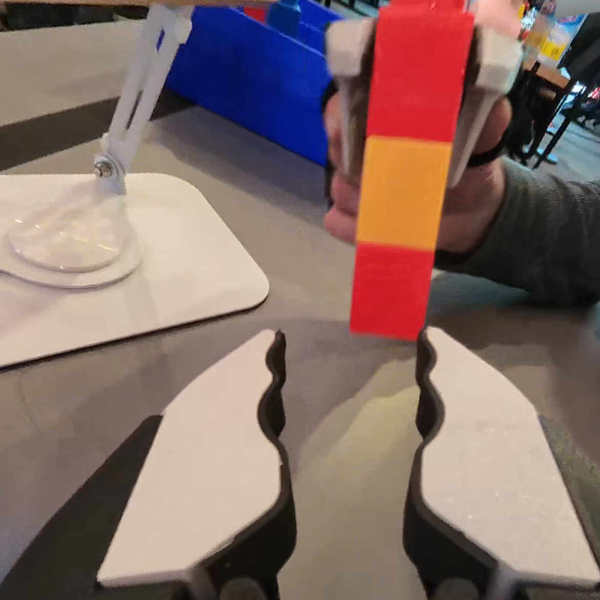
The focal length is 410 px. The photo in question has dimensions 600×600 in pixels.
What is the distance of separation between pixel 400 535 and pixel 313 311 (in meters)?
0.172

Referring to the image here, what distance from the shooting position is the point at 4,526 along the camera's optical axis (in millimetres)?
174

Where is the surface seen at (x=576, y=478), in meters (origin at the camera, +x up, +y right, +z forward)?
(-0.033, 0.051, 0.066)

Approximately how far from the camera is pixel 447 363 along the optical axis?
103 mm

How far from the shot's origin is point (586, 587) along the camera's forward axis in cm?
4.9

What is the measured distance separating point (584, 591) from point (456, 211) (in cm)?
27.1

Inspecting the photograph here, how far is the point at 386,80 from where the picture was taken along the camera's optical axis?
15.3 centimetres

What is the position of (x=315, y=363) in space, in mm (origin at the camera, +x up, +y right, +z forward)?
(-47, 13, 281)

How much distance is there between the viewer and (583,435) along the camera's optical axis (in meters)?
0.289

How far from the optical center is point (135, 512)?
0.226 ft

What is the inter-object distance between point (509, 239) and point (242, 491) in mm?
330

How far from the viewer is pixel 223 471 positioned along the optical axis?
0.248ft

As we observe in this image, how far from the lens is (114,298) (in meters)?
0.278

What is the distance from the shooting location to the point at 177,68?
0.516 meters

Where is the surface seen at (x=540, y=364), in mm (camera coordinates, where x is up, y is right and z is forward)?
(-60, 219, 342)
